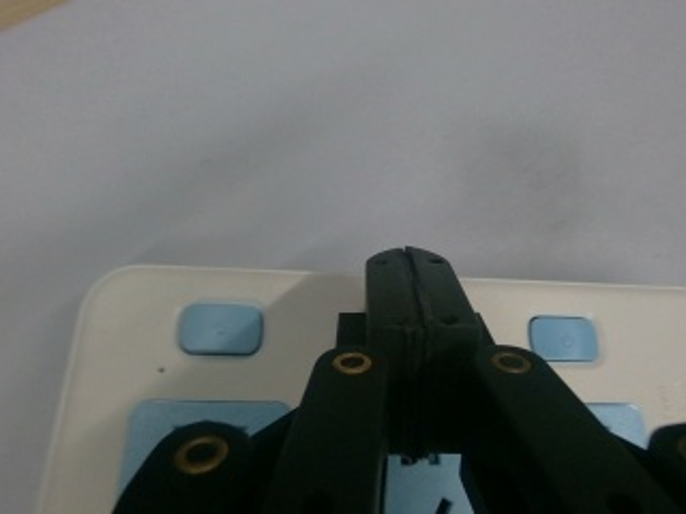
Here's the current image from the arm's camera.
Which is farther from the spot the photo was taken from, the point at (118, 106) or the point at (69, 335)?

the point at (118, 106)

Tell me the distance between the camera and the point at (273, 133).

164 mm

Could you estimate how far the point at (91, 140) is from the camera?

157 mm

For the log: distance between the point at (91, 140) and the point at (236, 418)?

110 mm

